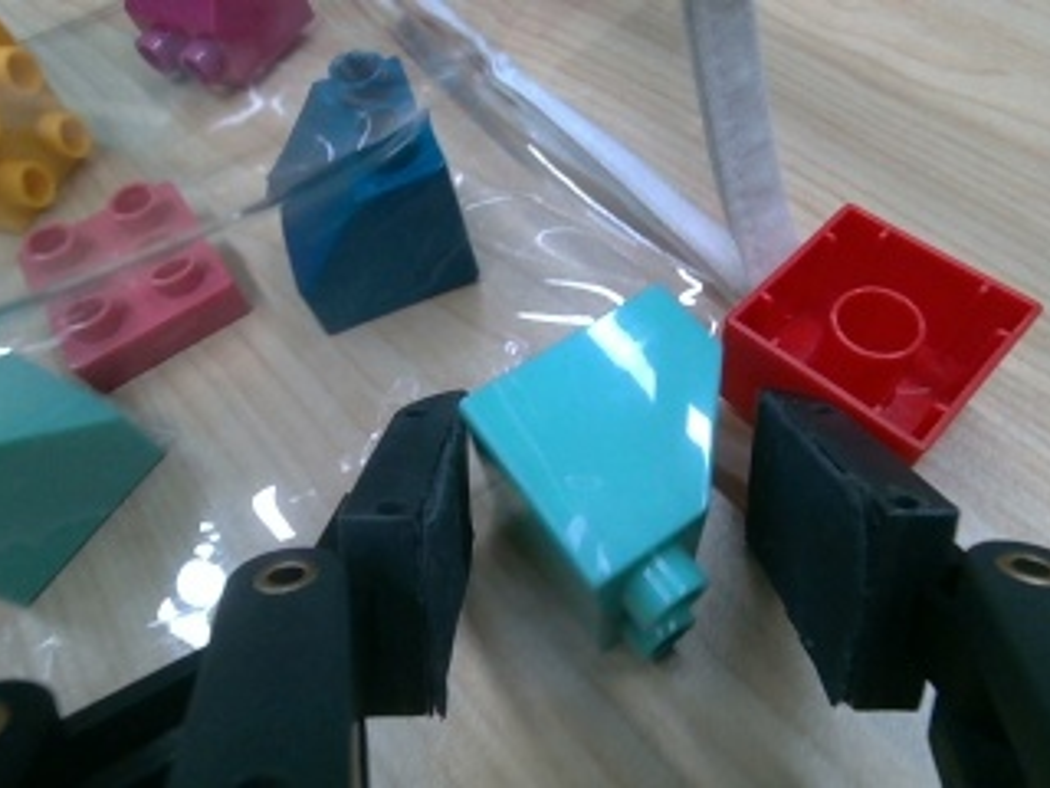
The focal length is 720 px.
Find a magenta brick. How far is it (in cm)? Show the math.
Pixel: (211, 41)
Edges: (139, 42), (296, 42)
Size in the image = 296 − 139 = 157 px
Physical size ≈ 3.7 cm
Depth = focal length × physical size / size in the image = 720 × 3.7 / 157 = 17.0 cm
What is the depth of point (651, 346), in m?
0.081
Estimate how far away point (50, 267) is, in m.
0.145
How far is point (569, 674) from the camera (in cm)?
10.0
